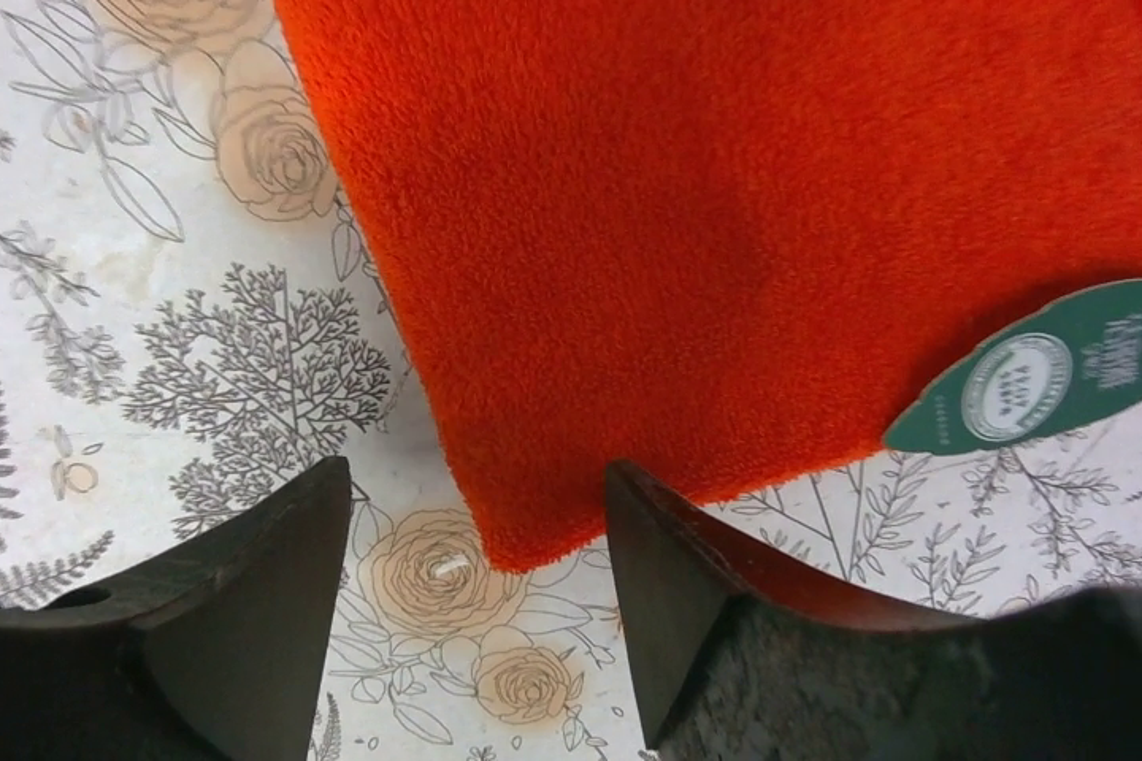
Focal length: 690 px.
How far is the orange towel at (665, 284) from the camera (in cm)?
12.9
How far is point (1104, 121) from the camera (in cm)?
12.0
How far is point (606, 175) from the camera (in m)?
0.13
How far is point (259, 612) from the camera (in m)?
0.09
